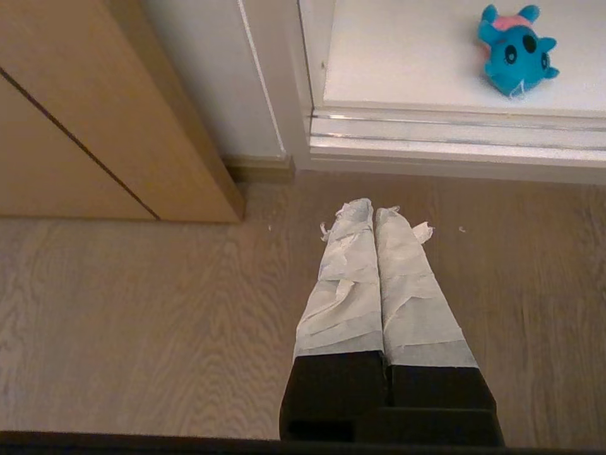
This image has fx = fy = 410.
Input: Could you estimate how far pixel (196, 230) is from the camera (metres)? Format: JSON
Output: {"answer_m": 0.768}
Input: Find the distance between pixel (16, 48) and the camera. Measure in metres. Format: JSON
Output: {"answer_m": 0.409}
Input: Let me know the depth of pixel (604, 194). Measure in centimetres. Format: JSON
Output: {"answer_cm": 70.6}
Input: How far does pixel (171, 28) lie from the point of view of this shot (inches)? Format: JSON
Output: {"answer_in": 19.8}
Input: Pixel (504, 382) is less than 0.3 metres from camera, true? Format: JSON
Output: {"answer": false}
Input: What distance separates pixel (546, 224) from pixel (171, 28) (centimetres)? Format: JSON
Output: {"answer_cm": 66.3}
